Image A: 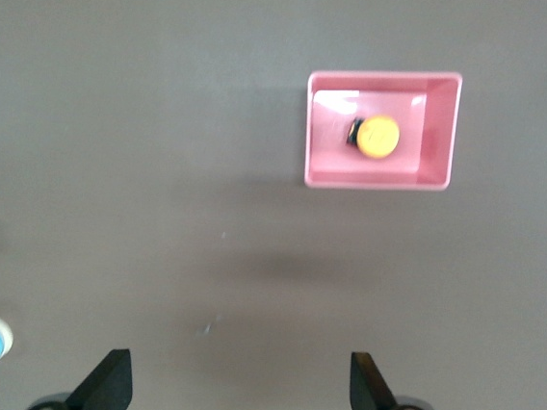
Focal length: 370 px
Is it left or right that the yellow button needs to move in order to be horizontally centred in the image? left
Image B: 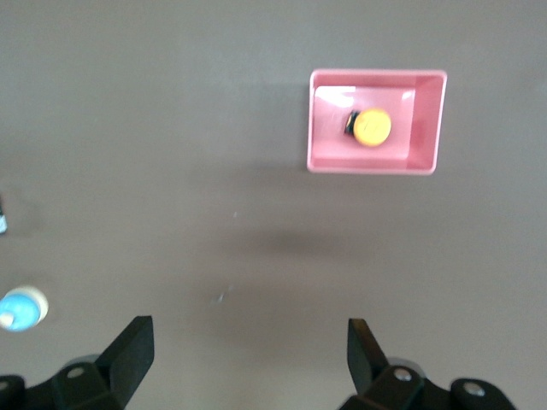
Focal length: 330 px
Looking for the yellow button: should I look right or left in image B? right
